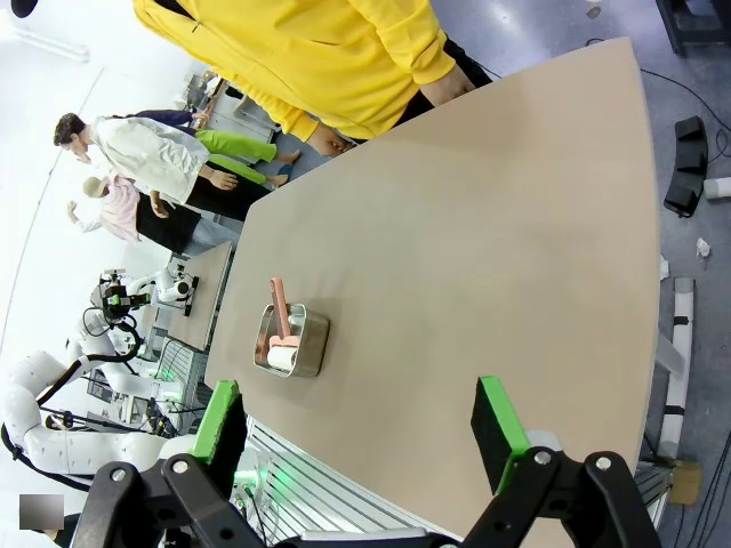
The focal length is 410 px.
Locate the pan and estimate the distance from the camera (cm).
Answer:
[291, 340], 70.7 cm

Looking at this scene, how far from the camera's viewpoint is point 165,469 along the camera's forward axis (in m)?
0.09

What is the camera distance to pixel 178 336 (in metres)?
2.51

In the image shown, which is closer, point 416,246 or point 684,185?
point 416,246

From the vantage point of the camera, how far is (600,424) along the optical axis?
0.31 metres

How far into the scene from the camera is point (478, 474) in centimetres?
39.2

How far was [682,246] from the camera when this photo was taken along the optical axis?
94.8 centimetres

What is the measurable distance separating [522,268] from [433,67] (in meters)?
0.38

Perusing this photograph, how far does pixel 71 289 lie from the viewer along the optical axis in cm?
356.3

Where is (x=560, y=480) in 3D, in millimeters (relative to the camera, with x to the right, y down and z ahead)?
(49, 51, 90)

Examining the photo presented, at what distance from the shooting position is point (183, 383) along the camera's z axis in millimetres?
2007

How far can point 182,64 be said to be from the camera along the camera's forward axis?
399.7cm

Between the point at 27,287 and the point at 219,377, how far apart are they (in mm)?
3848

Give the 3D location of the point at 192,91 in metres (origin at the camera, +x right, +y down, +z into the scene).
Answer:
(-1.983, -2.150, 4.063)

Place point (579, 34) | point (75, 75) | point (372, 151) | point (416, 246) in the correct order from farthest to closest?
point (75, 75), point (579, 34), point (372, 151), point (416, 246)

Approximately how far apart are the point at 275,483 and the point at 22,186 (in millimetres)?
4415

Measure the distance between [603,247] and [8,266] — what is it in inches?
191.98
